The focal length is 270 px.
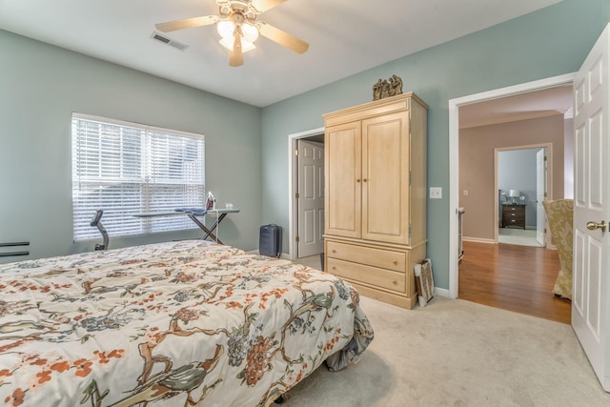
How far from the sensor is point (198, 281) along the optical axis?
1.46 metres

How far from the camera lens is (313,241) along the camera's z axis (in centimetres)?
479

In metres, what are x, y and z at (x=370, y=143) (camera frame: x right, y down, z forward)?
(0.68, -0.63, 2.80)

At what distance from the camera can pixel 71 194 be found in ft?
9.69

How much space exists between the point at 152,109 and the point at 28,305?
10.0ft

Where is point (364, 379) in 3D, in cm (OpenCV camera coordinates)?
(35, 105, 159)

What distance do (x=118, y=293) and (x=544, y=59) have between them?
357cm

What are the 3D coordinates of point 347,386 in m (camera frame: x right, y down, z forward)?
(0.24, 1.05, 1.53)

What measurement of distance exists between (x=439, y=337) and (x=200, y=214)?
2.96 meters

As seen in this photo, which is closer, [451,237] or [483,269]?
[451,237]

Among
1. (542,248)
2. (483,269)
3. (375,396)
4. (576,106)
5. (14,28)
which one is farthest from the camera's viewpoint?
(542,248)

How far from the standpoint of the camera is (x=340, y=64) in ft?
10.7

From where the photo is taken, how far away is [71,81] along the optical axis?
294 centimetres

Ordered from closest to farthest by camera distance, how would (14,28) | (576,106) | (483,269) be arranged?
(576,106), (14,28), (483,269)

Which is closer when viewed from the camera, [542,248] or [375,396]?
[375,396]

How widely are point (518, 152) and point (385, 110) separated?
764 cm

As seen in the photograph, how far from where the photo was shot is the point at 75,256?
1986mm

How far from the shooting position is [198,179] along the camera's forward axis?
4035mm

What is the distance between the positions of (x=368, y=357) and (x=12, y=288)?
2025 mm

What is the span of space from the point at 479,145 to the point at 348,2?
516cm

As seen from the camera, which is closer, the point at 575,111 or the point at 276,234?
the point at 575,111

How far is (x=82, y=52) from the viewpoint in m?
2.97

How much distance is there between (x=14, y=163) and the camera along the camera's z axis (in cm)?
263
